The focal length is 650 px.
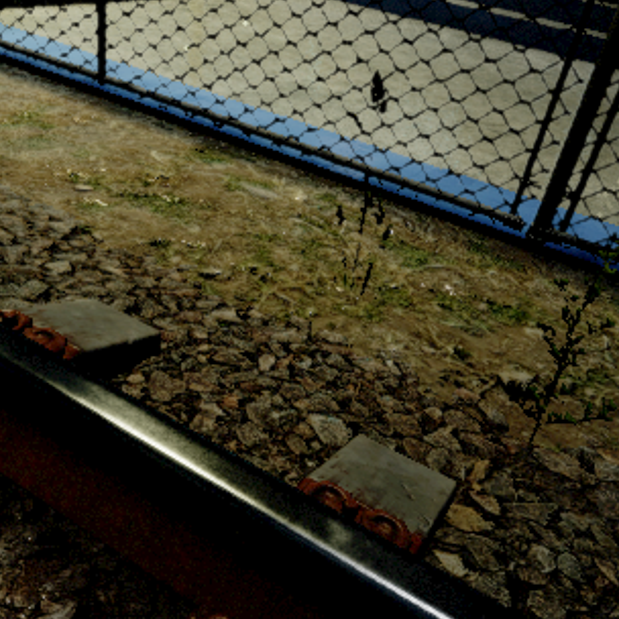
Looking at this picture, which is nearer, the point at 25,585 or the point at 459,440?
the point at 25,585

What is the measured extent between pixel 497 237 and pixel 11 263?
6.04ft

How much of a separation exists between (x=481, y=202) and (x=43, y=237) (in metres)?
1.83

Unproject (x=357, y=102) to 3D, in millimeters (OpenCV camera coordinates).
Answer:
(281, -1241, 3994)

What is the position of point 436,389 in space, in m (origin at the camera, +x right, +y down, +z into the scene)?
(0.34, 0.22, 1.78)

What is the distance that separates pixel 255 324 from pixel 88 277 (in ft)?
1.66

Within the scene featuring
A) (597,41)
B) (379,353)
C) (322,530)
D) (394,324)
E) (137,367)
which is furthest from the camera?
(597,41)

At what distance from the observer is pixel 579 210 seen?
303 centimetres

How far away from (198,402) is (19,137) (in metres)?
1.92

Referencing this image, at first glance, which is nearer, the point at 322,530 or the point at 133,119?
the point at 322,530

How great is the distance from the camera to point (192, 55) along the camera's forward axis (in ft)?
14.2

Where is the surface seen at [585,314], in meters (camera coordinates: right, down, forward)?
(0.95, 0.02, 2.29)

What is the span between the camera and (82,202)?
2370 mm

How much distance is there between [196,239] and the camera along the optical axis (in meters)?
2.28

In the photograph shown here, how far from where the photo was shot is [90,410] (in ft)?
3.08

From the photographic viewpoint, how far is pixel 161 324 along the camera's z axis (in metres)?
1.71

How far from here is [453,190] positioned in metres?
2.98

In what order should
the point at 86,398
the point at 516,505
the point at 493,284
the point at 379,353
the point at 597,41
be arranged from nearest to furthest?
1. the point at 86,398
2. the point at 516,505
3. the point at 379,353
4. the point at 493,284
5. the point at 597,41

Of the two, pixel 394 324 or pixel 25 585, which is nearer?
pixel 25 585

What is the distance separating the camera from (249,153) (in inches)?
121

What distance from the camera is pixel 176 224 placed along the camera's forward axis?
7.69 ft

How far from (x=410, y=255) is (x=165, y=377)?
49.0 inches

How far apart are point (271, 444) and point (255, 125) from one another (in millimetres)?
2297
